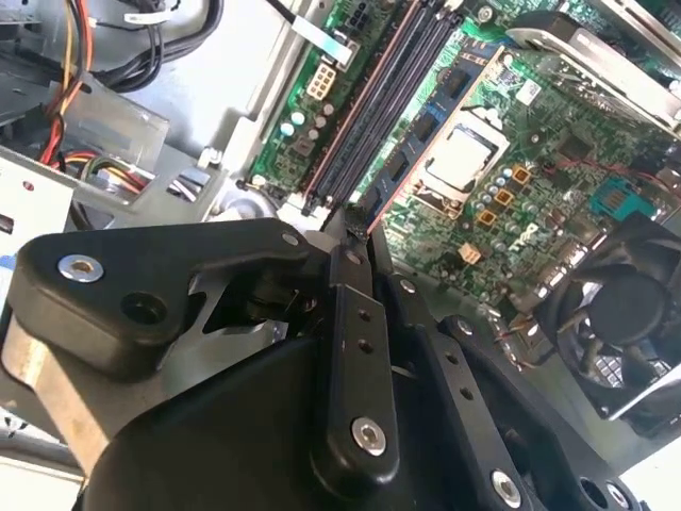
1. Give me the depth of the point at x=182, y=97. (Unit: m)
0.279
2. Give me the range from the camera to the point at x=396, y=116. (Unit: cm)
26.7
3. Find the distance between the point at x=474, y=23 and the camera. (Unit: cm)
24.8
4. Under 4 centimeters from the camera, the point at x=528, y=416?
No
